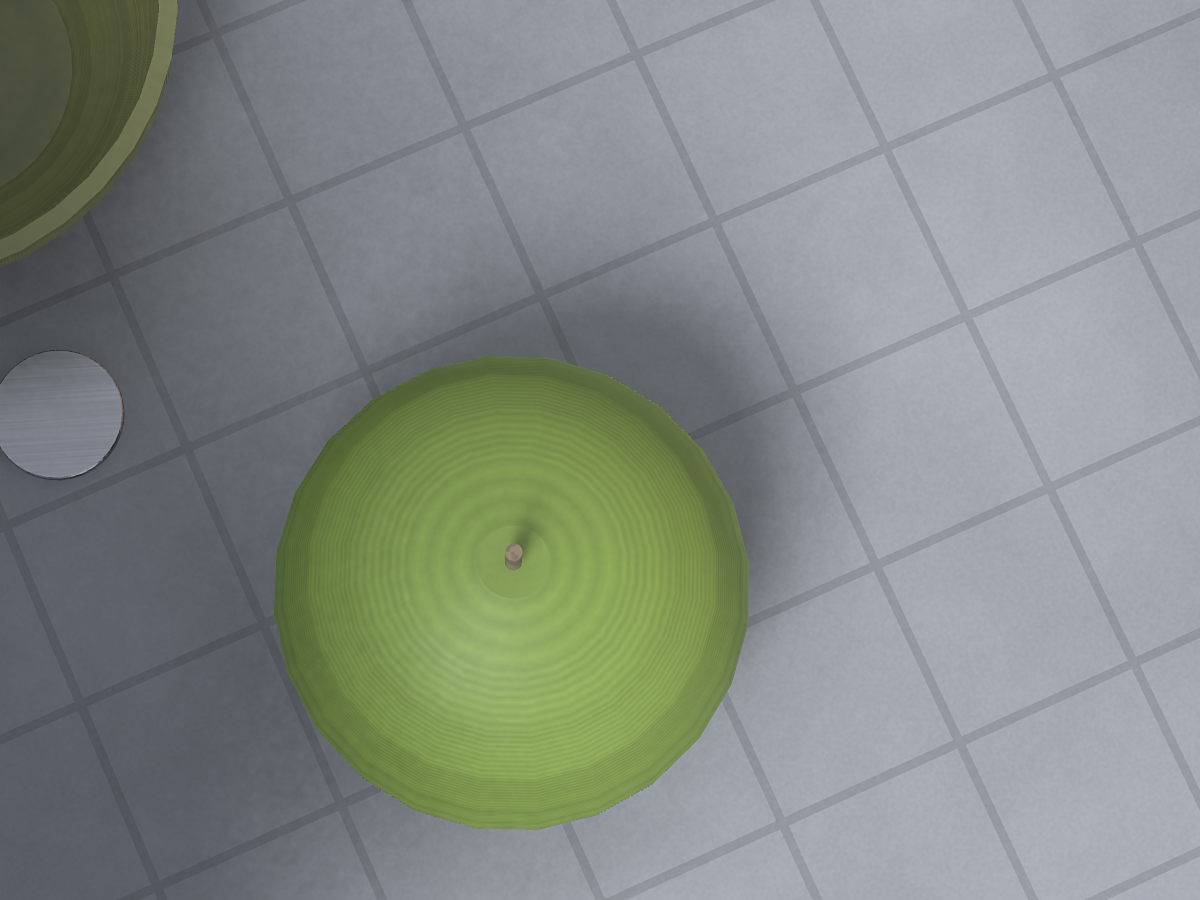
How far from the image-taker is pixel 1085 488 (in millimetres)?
481

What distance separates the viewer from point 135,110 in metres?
0.448

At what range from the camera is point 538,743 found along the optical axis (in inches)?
16.12

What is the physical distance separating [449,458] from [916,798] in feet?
0.369

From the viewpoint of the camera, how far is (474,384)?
1.386 ft

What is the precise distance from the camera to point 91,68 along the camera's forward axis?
48.1cm

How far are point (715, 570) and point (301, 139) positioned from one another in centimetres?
12.2

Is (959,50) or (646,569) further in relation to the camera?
(959,50)

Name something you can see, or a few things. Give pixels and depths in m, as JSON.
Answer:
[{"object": "coin", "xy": [59, 415], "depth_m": 0.475}]

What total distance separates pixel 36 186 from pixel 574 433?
0.119 m

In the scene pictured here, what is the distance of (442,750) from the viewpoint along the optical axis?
41.1 cm

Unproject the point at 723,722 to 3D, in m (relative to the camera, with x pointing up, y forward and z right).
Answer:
(-0.046, 0.472, 0.021)

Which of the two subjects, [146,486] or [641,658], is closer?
[641,658]

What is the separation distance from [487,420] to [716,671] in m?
0.052

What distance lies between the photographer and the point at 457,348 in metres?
0.482

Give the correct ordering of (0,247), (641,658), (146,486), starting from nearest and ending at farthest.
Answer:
1. (641,658)
2. (0,247)
3. (146,486)

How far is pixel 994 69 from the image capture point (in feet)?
1.622

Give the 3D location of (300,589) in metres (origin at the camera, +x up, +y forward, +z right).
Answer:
(-0.021, 0.420, -0.045)
